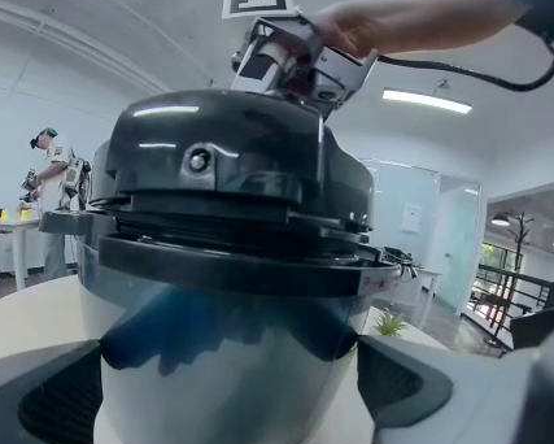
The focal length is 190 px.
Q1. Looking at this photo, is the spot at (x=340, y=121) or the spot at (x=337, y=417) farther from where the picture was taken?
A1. the spot at (x=340, y=121)

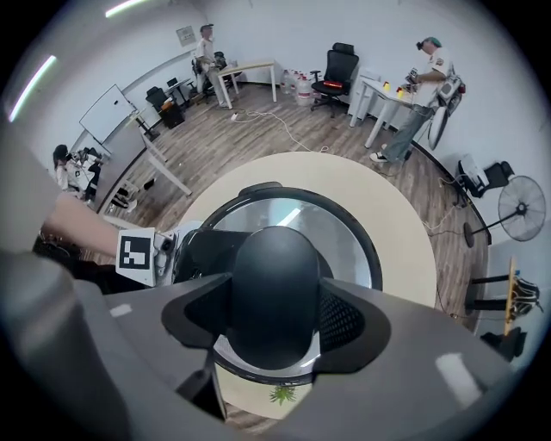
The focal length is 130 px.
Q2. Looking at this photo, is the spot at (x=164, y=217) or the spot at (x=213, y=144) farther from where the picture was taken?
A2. the spot at (x=213, y=144)

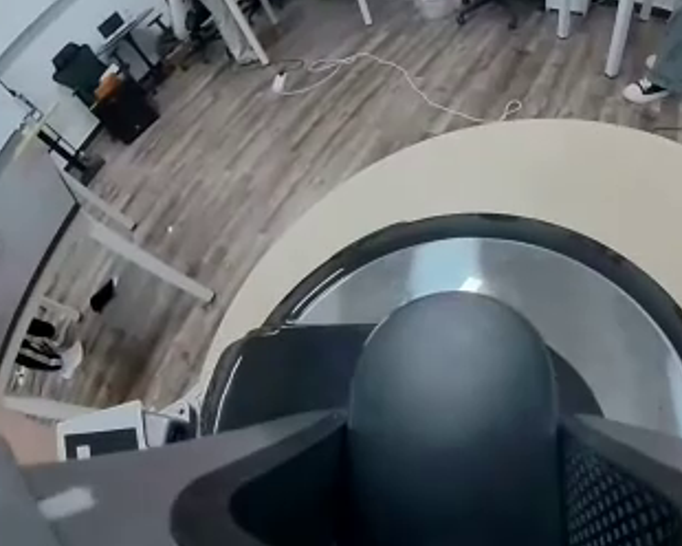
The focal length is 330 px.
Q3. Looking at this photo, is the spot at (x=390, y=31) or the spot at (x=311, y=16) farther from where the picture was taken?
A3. the spot at (x=311, y=16)

